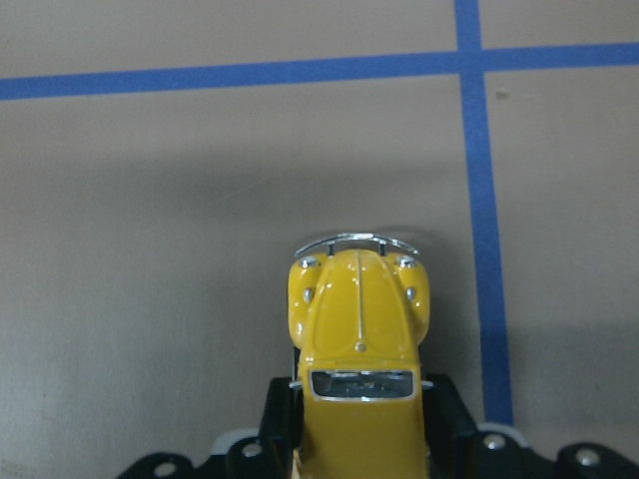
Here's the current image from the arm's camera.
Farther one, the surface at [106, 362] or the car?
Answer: The surface at [106, 362].
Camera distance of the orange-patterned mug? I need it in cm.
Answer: This photo doesn't show any orange-patterned mug.
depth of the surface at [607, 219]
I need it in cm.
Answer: Approximately 18.4 cm.
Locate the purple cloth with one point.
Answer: I can't spot any purple cloth.
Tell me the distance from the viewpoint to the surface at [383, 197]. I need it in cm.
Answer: Approximately 19.0 cm.
